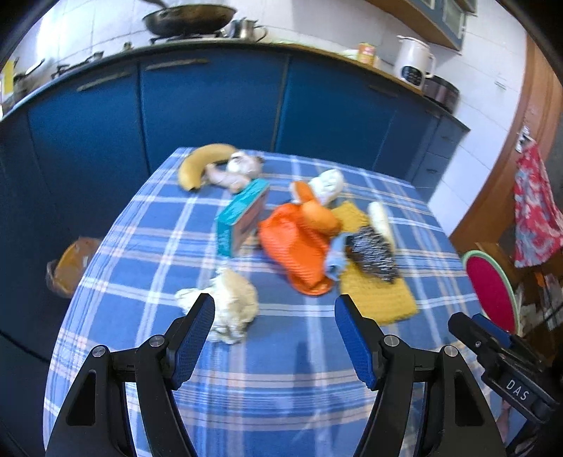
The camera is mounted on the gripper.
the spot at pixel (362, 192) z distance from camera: 36.2cm
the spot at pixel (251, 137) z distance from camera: 57.7cm
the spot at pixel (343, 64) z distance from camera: 46.7cm
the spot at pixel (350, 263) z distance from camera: 21.9cm
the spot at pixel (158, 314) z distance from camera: 16.9cm
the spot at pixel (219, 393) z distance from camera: 13.3cm
